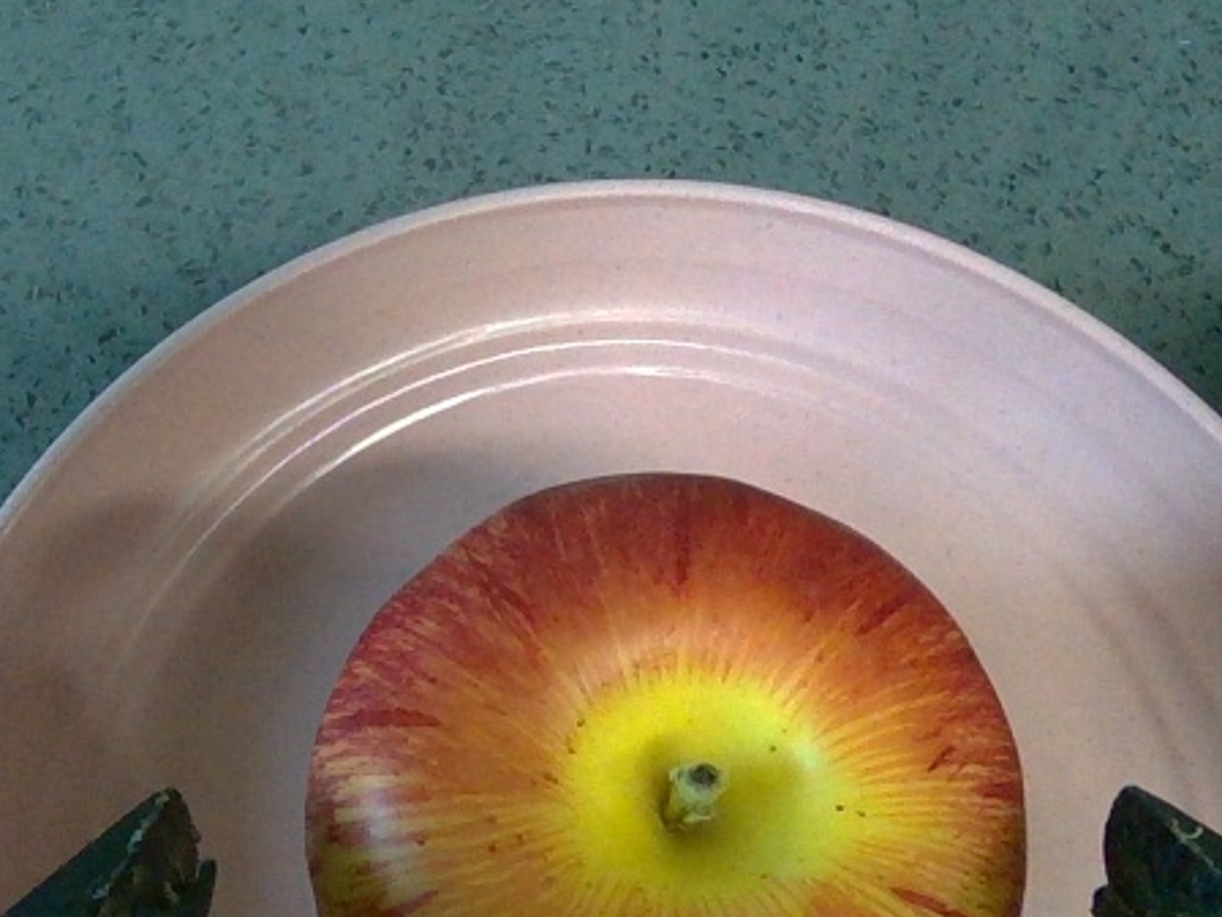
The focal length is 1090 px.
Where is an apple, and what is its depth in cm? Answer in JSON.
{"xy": [662, 817], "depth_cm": 9.5}
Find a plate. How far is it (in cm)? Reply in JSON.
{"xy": [161, 602], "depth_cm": 16.2}
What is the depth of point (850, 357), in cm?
17.3
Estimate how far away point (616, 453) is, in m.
0.176
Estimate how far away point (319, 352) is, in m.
0.168
